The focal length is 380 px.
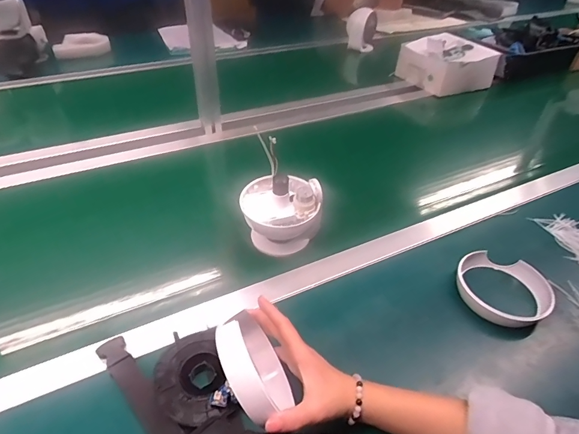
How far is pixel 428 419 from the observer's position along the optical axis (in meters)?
0.359

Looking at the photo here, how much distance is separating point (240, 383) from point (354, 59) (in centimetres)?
117.9

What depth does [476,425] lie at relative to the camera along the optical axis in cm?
34.0

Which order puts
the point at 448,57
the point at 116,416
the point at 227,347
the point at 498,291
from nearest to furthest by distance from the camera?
the point at 227,347, the point at 116,416, the point at 498,291, the point at 448,57

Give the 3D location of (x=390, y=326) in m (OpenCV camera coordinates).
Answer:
(0.132, 0.143, 0.498)

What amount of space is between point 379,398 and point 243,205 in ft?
1.000

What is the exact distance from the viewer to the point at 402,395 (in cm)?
37.5

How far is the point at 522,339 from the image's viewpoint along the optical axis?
48.6cm

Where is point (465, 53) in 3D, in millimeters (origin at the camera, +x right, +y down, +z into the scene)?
(490, -455, 1058)

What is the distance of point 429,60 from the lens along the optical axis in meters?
1.039

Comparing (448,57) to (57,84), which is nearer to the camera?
(448,57)

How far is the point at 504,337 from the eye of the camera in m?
0.494

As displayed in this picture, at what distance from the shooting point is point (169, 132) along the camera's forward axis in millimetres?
865

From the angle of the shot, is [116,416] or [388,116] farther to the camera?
[388,116]

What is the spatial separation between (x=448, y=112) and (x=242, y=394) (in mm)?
1040

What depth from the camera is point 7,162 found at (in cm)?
79.4

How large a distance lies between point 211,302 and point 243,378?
0.646 feet

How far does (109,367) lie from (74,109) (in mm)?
1061

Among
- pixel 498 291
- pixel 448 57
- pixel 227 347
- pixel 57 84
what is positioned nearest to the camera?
pixel 227 347

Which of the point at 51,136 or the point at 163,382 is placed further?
the point at 51,136

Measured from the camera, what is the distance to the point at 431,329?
0.497m

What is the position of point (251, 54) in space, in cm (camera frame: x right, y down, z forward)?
(-13.7, -58.7, 136.0)

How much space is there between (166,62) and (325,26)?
0.966 meters
